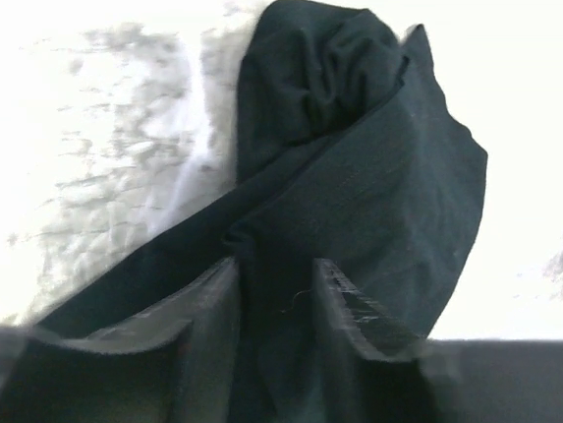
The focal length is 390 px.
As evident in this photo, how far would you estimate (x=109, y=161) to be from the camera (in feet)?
0.452

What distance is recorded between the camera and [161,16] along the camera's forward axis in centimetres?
13.5

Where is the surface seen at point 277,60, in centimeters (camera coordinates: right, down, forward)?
(-0.1, -5.9, 15.2)

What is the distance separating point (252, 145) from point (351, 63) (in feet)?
0.174

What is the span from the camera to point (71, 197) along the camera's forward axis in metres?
0.134

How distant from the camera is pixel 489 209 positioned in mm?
269

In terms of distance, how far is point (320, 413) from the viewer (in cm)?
16.6

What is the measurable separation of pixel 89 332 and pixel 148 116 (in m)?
0.082

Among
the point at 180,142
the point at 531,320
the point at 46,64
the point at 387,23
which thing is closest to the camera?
the point at 46,64

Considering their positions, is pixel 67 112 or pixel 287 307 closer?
pixel 67 112

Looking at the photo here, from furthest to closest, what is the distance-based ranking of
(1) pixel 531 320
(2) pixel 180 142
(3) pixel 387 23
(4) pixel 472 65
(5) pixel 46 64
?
(1) pixel 531 320 → (4) pixel 472 65 → (3) pixel 387 23 → (2) pixel 180 142 → (5) pixel 46 64

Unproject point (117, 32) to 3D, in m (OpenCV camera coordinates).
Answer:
(-0.054, -0.059, 0.130)

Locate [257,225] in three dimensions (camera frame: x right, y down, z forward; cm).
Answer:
(-0.9, 0.6, 15.0)

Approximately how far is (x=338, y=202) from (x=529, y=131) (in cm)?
20.0

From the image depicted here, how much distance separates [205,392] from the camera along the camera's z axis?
9.3 centimetres

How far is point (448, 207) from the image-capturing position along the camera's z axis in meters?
0.207

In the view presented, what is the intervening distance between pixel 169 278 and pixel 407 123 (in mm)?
118

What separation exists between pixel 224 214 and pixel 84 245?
5.2 centimetres

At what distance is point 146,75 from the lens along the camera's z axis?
137 millimetres

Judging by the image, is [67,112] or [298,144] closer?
[67,112]

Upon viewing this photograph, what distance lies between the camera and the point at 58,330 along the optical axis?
13.9 centimetres

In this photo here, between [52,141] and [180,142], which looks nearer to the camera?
[52,141]

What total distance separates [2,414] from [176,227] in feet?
0.392
